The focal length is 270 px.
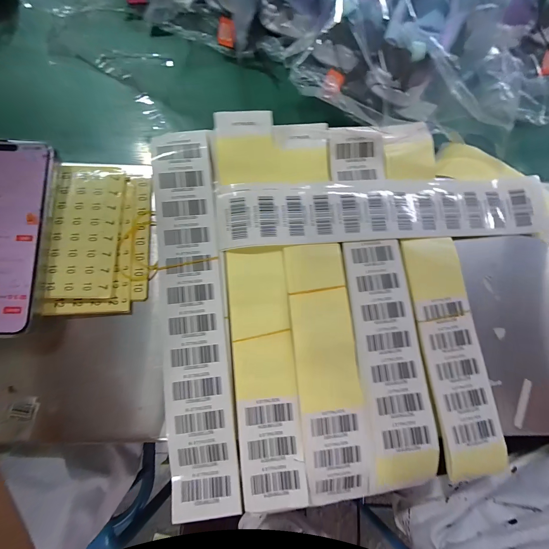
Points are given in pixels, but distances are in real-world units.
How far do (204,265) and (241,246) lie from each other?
37mm

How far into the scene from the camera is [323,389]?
225 millimetres

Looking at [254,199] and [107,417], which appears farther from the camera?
[107,417]

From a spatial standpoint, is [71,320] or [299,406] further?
[71,320]

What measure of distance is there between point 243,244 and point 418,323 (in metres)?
0.171

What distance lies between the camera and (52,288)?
0.225 meters

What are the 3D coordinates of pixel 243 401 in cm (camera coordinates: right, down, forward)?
(-2.5, 10.5, 22.5)

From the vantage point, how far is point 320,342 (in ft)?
0.759

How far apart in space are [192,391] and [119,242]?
5.59 inches

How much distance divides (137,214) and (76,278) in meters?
0.074

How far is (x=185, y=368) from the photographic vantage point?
223 mm

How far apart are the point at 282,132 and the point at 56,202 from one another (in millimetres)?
205

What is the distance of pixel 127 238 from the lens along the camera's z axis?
0.243 m

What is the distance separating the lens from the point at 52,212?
228mm

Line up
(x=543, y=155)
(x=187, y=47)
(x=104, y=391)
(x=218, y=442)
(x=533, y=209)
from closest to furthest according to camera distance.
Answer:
1. (x=218, y=442)
2. (x=533, y=209)
3. (x=187, y=47)
4. (x=104, y=391)
5. (x=543, y=155)

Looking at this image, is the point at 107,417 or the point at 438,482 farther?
the point at 107,417

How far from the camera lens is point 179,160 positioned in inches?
9.63

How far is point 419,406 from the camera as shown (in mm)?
226

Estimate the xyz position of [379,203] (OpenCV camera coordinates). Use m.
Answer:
(0.098, -0.066, 0.255)

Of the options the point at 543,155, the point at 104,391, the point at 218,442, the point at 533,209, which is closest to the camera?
the point at 218,442

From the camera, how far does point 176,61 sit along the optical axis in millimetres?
303

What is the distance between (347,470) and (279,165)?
268 millimetres

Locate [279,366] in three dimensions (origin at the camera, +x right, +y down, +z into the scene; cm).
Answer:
(0.4, 7.8, 22.9)
